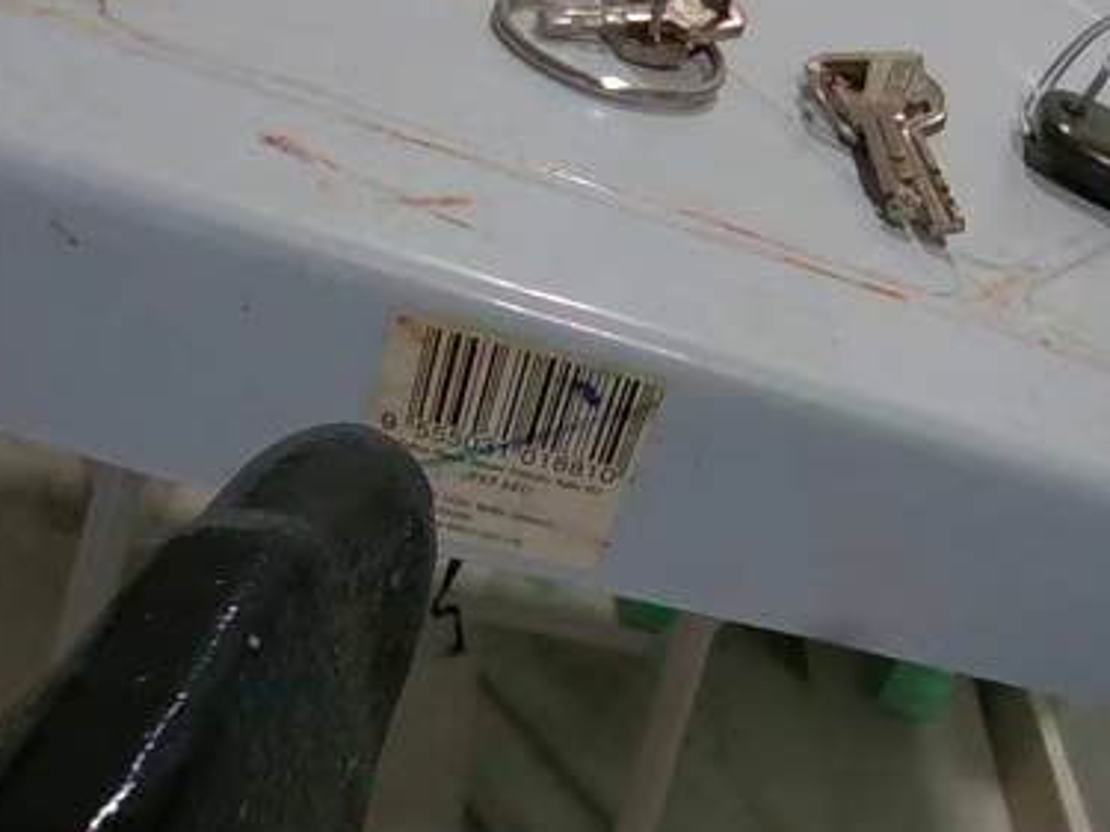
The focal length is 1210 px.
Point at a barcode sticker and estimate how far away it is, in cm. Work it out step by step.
Pixel: (525, 433)
Endpoints: (377, 407), (627, 478)
Apparent span = √((627 − 377)² + (478 − 407)²) = 260 px
Physical span ≈ 3.4 cm
Depth = focal length × physical span / apparent span = 1210 × 3.4 / 260 = 15.8 cm
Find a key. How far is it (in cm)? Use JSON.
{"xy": [880, 99], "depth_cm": 23.4}
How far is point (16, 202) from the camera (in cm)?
13.9
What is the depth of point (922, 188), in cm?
21.5
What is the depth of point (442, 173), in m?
0.17
